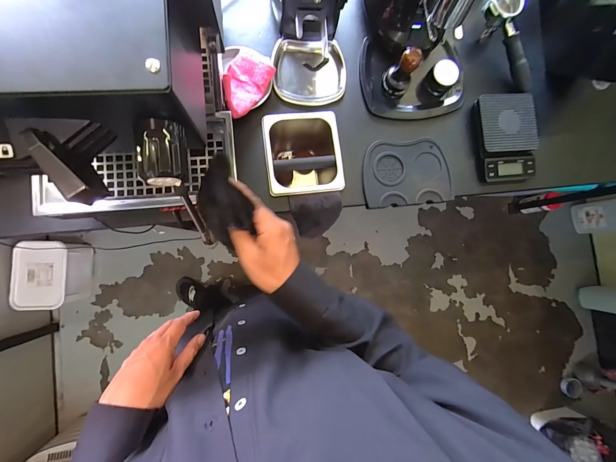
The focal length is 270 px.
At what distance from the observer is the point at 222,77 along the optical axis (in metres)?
0.51

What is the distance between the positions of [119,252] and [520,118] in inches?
66.03

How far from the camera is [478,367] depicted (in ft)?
5.18

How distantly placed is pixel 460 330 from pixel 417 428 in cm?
164.0

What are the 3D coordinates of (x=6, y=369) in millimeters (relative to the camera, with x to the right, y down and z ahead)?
(-1186, 545, 1082)

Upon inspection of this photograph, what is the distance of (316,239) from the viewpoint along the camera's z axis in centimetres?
144.6

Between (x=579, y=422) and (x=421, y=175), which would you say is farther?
(x=579, y=422)

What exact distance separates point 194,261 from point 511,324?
184.8cm

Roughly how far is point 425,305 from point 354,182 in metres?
1.25

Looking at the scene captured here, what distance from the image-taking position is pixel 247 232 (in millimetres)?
338

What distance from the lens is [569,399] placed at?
163.2 cm

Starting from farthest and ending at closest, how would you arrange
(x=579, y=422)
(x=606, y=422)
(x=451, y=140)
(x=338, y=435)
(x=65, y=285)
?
1. (x=606, y=422)
2. (x=579, y=422)
3. (x=65, y=285)
4. (x=451, y=140)
5. (x=338, y=435)

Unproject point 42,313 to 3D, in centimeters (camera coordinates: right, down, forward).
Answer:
(-124.2, 38.5, 128.6)

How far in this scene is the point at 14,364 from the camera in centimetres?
111.7

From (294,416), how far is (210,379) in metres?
0.14

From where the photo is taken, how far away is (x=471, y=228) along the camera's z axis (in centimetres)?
160.9

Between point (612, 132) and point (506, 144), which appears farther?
point (612, 132)

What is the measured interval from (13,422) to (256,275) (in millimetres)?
1478

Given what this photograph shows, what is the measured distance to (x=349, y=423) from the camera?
0.693 ft

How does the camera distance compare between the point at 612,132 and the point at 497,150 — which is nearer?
the point at 497,150

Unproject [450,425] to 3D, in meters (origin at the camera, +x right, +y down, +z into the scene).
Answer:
(0.116, 0.158, 0.222)

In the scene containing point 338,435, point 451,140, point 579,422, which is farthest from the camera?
point 579,422

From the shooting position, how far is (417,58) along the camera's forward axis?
52.7cm
